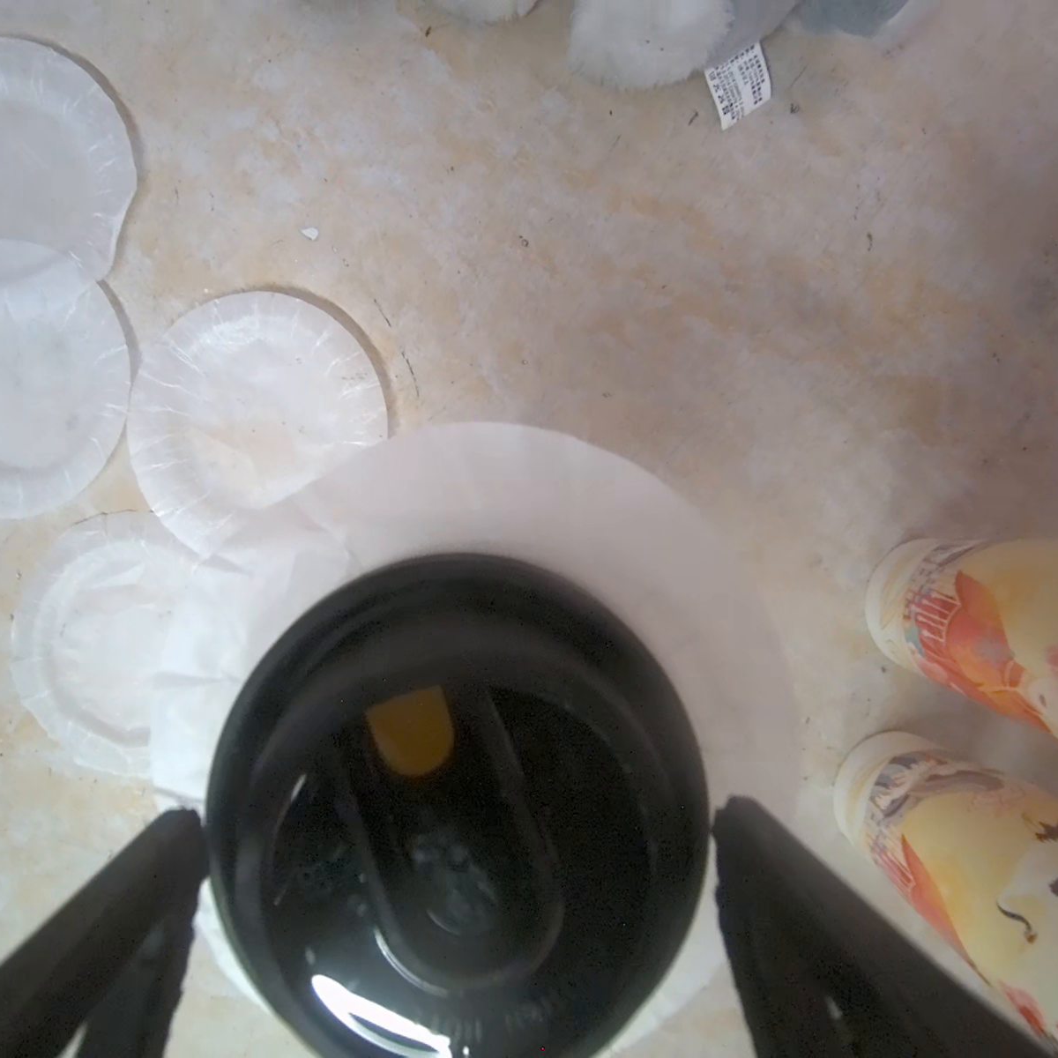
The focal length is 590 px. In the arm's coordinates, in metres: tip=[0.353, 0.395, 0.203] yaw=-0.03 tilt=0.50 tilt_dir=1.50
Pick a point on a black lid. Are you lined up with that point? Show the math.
Black lid: at (460, 909)
Going straight down, the gripper lands at: (455, 858)
Error right in the image ≈ 0.001 m
Error up in the image ≈ -0.007 m
Image right, in the arm's axes = (cos(yaw), sin(yaw)) = (cos(-0.03), sin(-0.03)) = (1.000, -0.030)
Image up, in the arm's axes = (-sin(yaw), cos(yaw)) = (0.030, 1.000)
Move = error right · image right + error up · image up = 0.001 · (1.000, -0.030) + (-0.007) · (0.030, 1.000) = (0.001, -0.007) m
Target = tip + move = (0.353, 0.395) + (0.001, -0.007) = (0.354, 0.388) m
Length of the move = √(0.001² + (-0.007)²) = 0.007 m
Lined up (within 0.02 m)? 0.007 < 0.02, so yes
